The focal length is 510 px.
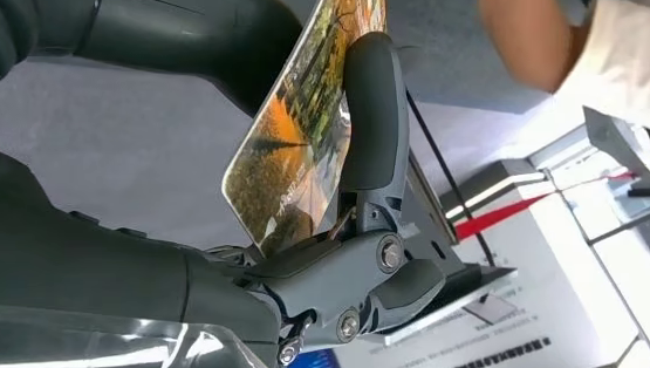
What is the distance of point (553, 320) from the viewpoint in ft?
15.15

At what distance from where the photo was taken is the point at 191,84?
1.84 m

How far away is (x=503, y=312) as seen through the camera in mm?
4879

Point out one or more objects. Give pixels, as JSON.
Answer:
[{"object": "printed card", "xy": [314, 88]}]

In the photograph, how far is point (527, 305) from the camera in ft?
15.62

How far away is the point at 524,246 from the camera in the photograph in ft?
15.93

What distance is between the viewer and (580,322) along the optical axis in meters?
4.50

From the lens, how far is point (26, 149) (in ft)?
5.90

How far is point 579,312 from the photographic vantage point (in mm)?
4509
